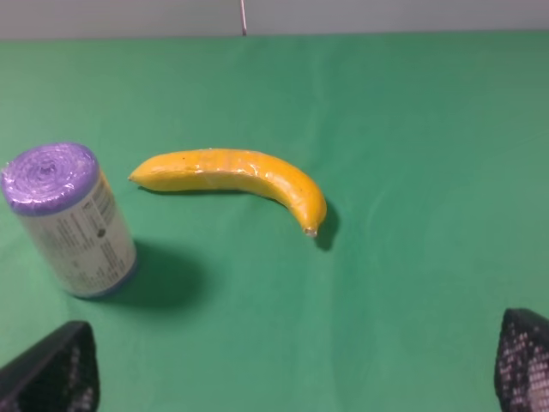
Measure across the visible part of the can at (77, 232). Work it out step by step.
Actual size ≈ 12.0 cm
Edges: (35, 147), (107, 292)
Size in the image = √((107 − 35)² + (292 − 147)²) = 162 px
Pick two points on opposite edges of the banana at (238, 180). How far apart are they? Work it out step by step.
Actual size ≈ 16.5 cm
Edges: (154, 156), (326, 206)
Size in the image = √((326 − 154)² + (206 − 156)²) = 179 px
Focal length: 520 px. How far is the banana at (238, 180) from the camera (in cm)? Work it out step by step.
Distance from the camera = focal length × actual size ÷ size in the image = 520 × 16.5 ÷ 179 = 47.9 cm
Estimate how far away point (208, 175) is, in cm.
45.7
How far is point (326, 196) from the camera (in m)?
0.471
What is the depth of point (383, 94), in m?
0.566
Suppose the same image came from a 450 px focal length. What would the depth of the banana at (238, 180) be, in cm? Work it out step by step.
Distance from the camera = focal length × actual size ÷ size in the image = 450 × 16.5 ÷ 179 = 41.5 cm
